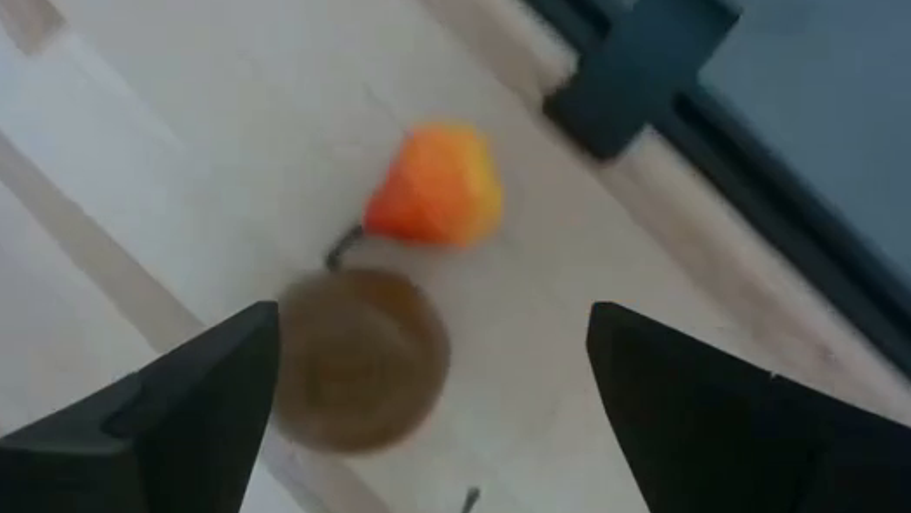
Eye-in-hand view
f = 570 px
Operator: Does the orange-red fruit at <433, 188> have a width larger than 0.62in?
Robot: yes
Operator: I'd like the distance from the camera to the orange-red fruit at <433, 188>.
Robot: approximately 5.0in
Operator: Say the depth of the black frame rail at <651, 58>.
Robot: approximately 5.9in
